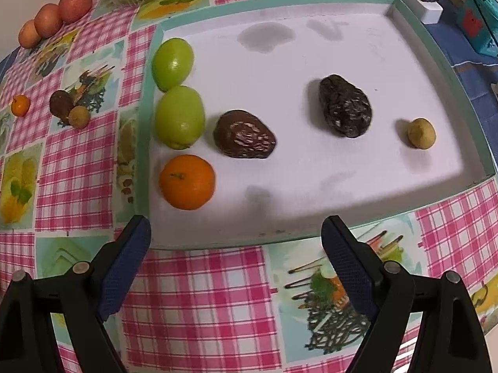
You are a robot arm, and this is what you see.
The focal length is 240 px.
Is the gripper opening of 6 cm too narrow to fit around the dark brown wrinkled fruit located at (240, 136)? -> nope
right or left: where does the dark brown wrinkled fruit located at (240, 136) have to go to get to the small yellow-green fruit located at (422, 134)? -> right
